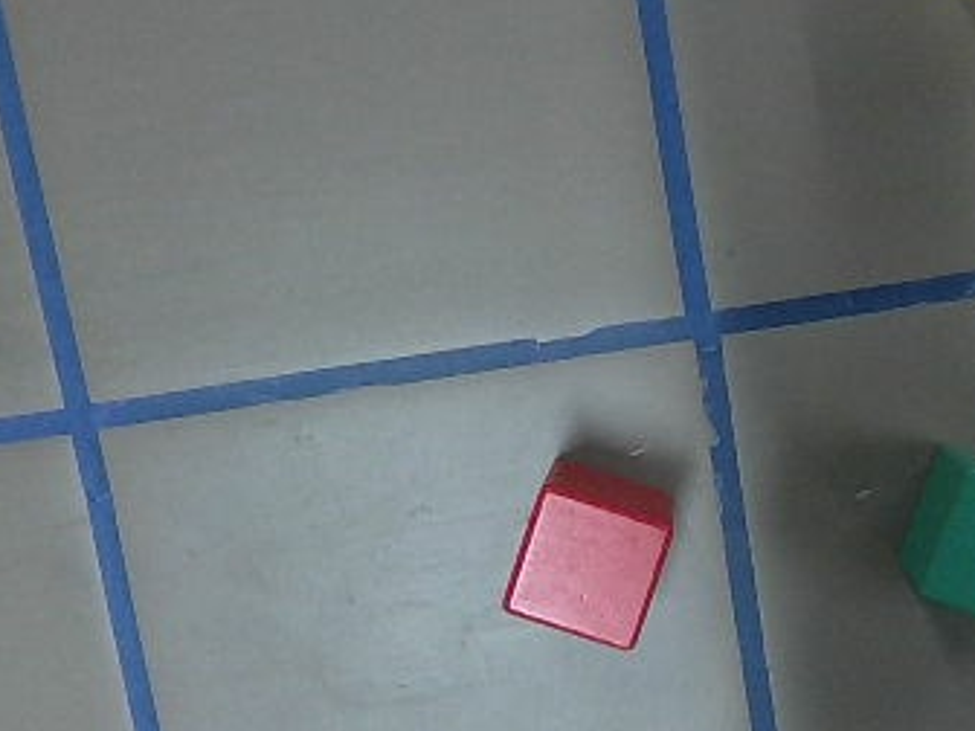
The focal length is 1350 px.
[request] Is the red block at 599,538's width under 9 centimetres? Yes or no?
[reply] Yes
